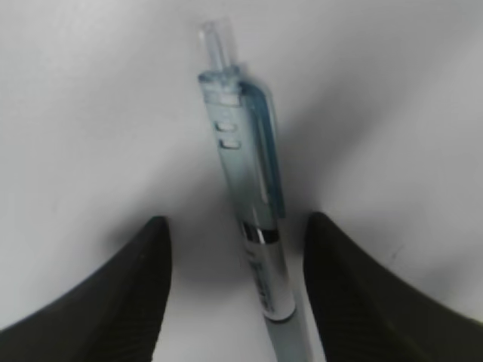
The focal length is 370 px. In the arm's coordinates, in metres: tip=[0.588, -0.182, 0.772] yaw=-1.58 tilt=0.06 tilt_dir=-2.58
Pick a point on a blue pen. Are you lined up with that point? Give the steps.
Blue pen: pixel (245, 173)
Where the gripper would land: (239, 244)
Error right in the picture ≈ 0.001 m
Error up in the picture ≈ 0.031 m
Picture right, in the arm's axes = (cos(yaw), sin(yaw)) = (cos(-1.58), sin(-1.58)) = (-0.009, -1.000)
Picture up, in the arm's axes = (-sin(yaw), cos(yaw)) = (1.000, -0.009)
Move = error right · picture right + error up · picture up = 0.001 · (-0.009, -1.000) + 0.031 · (1.000, -0.009) = (0.031, -0.001) m
Goal = tip + move = (0.588, -0.182) + (0.031, -0.001) = (0.619, -0.183) m
Length of the move = √(0.031² + (-0.001)²) = 0.031 m
Lined up (within 0.02 m)? 0.031 ≥ 0.02, so no
